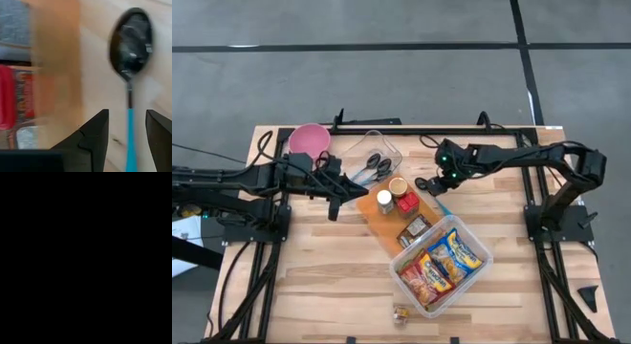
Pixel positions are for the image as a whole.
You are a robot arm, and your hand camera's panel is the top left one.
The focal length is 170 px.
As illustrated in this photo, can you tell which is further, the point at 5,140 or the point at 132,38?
the point at 5,140

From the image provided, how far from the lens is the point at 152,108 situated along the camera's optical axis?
0.492 ft

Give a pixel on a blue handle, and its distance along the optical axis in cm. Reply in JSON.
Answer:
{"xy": [130, 143], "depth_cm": 15.9}

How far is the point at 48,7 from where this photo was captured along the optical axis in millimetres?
153

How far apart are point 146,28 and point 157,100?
0.216ft

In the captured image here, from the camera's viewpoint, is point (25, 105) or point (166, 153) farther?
point (25, 105)

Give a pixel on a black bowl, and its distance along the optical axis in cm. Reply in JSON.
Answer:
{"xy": [132, 43], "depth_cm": 14.3}

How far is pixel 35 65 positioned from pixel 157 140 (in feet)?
0.355

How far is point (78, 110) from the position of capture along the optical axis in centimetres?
19.1

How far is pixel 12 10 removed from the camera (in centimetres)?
13.4

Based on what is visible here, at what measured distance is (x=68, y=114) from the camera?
17.8 centimetres

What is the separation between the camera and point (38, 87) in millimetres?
145

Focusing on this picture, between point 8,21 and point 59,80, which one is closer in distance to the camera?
point 8,21

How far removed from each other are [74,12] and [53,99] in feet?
0.316

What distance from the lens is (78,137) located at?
0.226ft

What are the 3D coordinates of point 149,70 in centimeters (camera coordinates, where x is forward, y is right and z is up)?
(14.9, 5.9, 1.5)

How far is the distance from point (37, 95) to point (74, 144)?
0.090m

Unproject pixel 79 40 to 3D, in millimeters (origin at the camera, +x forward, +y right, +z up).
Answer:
(189, -7, 50)

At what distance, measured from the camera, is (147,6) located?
0.147m
